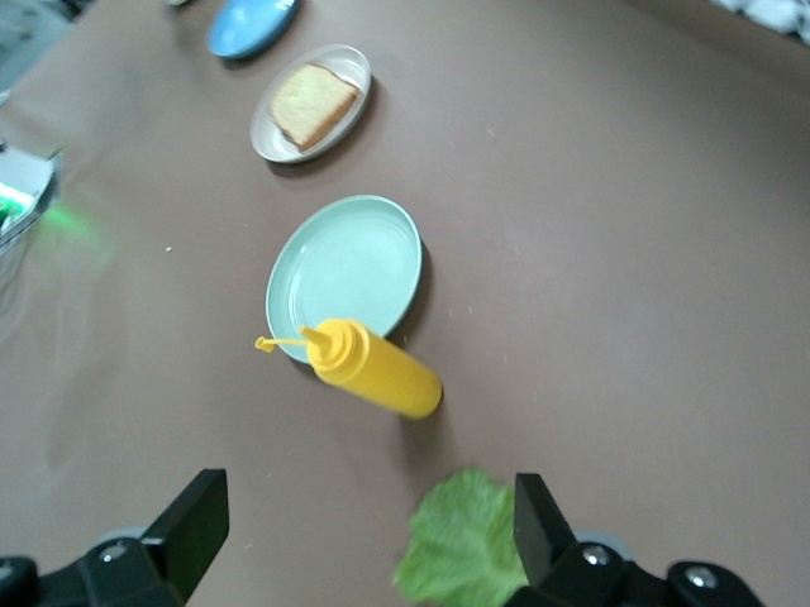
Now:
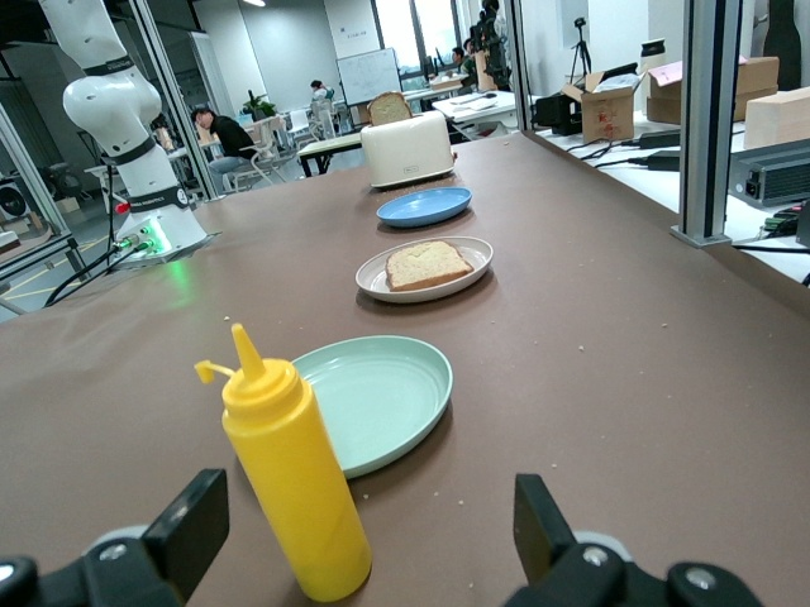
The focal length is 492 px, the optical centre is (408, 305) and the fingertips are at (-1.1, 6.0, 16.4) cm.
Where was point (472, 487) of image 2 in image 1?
[471, 295]
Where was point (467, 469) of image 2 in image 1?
[461, 283]
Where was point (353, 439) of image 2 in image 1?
[366, 304]
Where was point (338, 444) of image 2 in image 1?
[360, 314]
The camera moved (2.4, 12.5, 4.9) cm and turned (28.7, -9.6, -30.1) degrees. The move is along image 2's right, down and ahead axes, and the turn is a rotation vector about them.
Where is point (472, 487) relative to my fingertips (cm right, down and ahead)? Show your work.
Match in image 1: (471, 295)
Lens distortion: small
Corrected for the turn = (471, 295) rotated by (-28.7, 9.6, 30.1) degrees = (494, 621)
Disparity in y = 621 − 487 = 134 px
Pixels from centre = 621 − 305 = 316 px
Depth = (focal length × move down − pixels from centre × move ahead) / disparity = (492 × 12.5 − 316 × 4.9) / 134 = (6150 − 1548.4) / 134 = 4601.6 / 134 = 34.3 cm
Right of the camera = (x − centre x) × depth / focal length = (472 − 408) × 34.3 / 492 = 4.5 cm
Down from the camera = (y − centre y) × depth / focal length = (487 − 305) × 34.3 / 492 = 12.7 cm
From the fingertips = (right, down, depth) − fingertips = (4.5, 12.7, 34.3) − (-1.1, 6.0, 16.4) = (5.6, 6.7, 17.9) cm
Between the fingers? no
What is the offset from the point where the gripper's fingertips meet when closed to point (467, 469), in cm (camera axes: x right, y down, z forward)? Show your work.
Match in image 1: (461, 283)
Lens distortion: small
Corrected for the turn = (461, 283) rotated by (-28.7, 9.6, 30.1) degrees = (490, 599)
Disparity in y = 599 − 469 = 130 px
Pixels from centre = 599 − 305 = 294 px
Depth = (focal length × move down − pixels from centre × move ahead) / disparity = (492 × 12.5 − 294 × 4.9) / 130 = (6150 − 1440.6) / 130 = 4709.4 / 130 = 36.2 cm
Right of the camera = (x − centre x) × depth / focal length = (467 − 408) × 36.2 / 492 = 4.3 cm
Down from the camera = (y − centre y) × depth / focal length = (469 − 305) × 36.2 / 492 = 12.1 cm
From the fingertips = (right, down, depth) − fingertips = (4.3, 12.1, 36.2) − (-1.1, 6.0, 16.4) = (5.4, 6.1, 19.8) cm
Between the fingers? no
